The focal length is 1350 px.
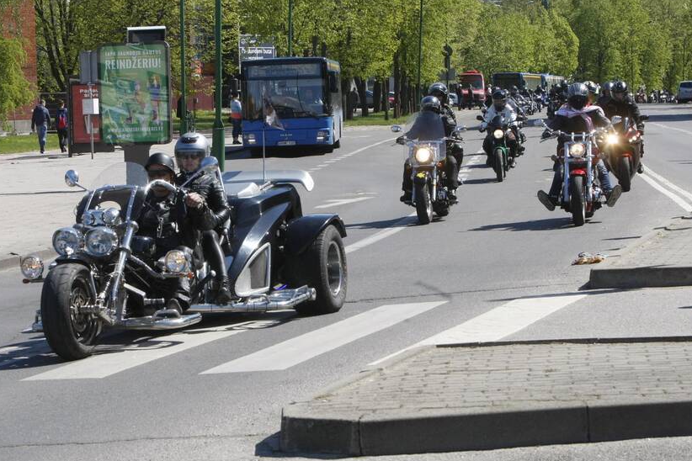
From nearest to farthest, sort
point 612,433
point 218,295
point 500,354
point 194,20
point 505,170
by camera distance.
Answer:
point 612,433, point 500,354, point 218,295, point 505,170, point 194,20

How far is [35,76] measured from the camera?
225 ft

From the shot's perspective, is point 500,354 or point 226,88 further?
point 226,88

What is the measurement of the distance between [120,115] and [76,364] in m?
16.9

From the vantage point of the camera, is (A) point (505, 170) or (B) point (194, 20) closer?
(A) point (505, 170)

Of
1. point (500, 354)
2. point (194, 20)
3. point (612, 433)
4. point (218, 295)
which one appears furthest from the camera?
point (194, 20)

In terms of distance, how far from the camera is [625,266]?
1134 centimetres

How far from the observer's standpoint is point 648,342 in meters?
7.45

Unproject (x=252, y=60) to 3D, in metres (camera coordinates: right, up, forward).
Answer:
(-2.80, 5.10, 40.32)

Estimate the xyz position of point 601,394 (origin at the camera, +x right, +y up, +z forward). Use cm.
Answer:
(111, -71, 589)

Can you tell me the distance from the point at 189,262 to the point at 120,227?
50 cm

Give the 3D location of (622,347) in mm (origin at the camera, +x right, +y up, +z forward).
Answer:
(1495, -634, 7335)

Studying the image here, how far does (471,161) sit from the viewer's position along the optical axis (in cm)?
3320

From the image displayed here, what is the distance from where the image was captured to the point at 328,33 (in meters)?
64.3

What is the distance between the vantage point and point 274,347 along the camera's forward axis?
28.5 feet

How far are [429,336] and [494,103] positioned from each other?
17.3 metres

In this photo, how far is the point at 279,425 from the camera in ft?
20.6

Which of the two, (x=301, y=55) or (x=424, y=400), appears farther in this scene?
(x=301, y=55)

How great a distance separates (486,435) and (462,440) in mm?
99

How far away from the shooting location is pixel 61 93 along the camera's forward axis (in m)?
65.3

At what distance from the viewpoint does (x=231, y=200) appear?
32.4 ft

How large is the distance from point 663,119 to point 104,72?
154 feet

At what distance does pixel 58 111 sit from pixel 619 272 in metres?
36.8
